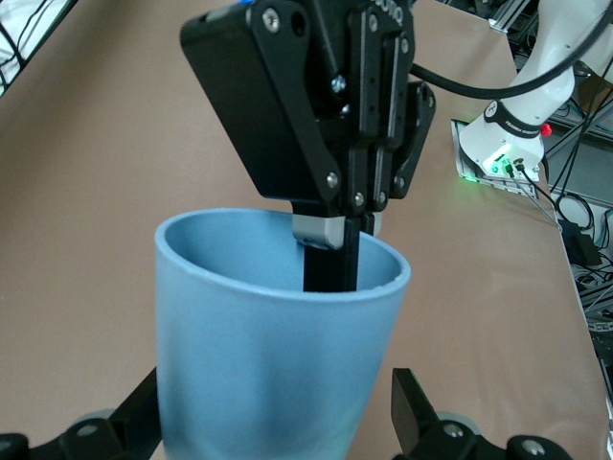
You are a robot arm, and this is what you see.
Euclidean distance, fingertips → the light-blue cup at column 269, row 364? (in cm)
About 6.2 cm straight-line.
